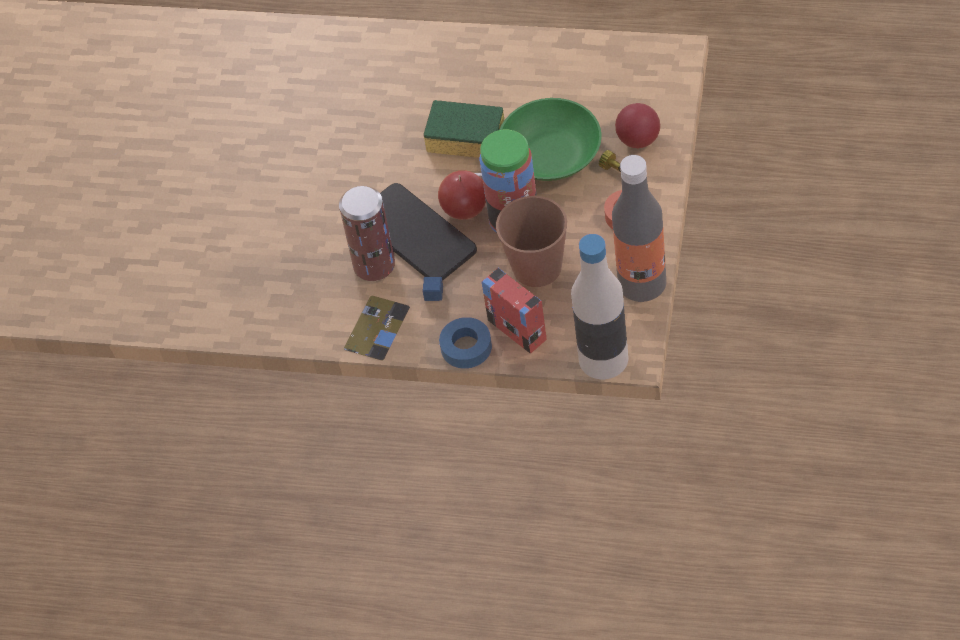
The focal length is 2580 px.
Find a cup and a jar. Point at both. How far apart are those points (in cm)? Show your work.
Cup: pixel (533, 239), depth ≈ 320.8 cm
Jar: pixel (505, 171), depth ≈ 312.5 cm
Gap in the image plane ≈ 8.7 cm
Depth gap = 320.8 − 312.5 = 8.3 cm
Total distance = √(gap in the image plane² + depth gap²) = √(8.7² + 8.3²) = 12.0 cm
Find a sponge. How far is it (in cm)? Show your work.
Pixel: (460, 127)
Opposite edges: (426, 125), (492, 132)
Apparent size = √((492 − 426)² + (132 − 125)²) = 66 px
Real size ≈ 8.6 cm
Distance from the camera = focal length × real size / apparent size = 2580 × 8.6 / 66 = 336.2 cm
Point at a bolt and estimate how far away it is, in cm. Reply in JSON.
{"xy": [609, 161], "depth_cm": 327.1}
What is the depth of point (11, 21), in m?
3.533
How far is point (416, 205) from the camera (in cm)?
327.0
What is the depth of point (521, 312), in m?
3.068
